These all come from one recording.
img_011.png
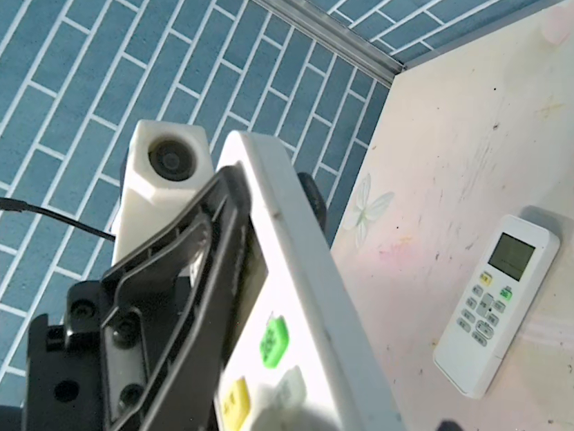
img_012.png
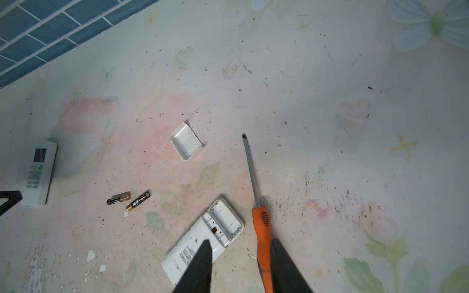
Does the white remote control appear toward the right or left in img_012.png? Left.
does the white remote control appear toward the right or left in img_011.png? Right.
